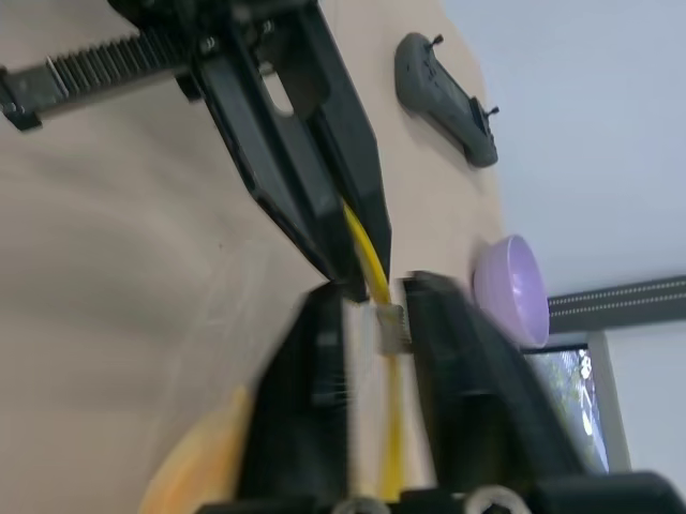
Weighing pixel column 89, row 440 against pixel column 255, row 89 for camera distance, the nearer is pixel column 255, row 89.
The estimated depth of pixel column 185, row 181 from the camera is 22.4 centimetres.
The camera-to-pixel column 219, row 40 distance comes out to 10.0 centimetres.
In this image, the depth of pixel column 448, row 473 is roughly 6.8 centimetres.
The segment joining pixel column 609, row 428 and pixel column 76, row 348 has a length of 73.6 centimetres.
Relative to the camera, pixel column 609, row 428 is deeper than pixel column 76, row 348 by 46.4 centimetres.
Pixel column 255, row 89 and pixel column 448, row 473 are 8.9 centimetres apart.
